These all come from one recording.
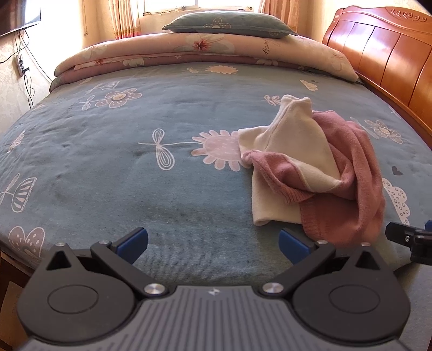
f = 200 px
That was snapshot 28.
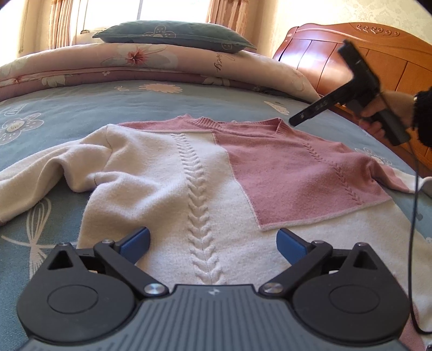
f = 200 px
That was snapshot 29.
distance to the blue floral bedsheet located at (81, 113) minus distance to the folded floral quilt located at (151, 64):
-32 cm
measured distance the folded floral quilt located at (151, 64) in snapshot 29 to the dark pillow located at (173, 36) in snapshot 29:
17 cm
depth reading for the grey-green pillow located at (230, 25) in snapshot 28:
83 cm
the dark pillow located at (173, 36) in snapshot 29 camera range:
68 cm
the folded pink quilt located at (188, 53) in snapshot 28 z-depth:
89 cm
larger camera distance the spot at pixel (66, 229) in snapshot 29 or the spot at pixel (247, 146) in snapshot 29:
The spot at pixel (247, 146) in snapshot 29
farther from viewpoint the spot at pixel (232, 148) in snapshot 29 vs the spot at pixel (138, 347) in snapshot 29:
The spot at pixel (232, 148) in snapshot 29
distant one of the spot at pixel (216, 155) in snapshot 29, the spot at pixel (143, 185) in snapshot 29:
The spot at pixel (216, 155) in snapshot 29
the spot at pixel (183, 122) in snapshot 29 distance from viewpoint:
34 cm
